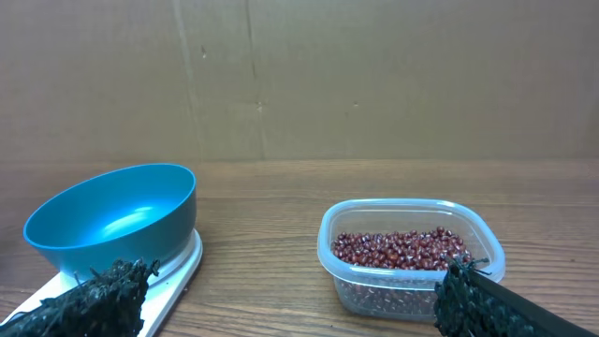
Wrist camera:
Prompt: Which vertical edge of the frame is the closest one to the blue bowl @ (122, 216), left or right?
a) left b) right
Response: a

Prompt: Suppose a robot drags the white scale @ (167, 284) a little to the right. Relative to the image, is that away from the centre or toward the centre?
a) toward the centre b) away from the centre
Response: a

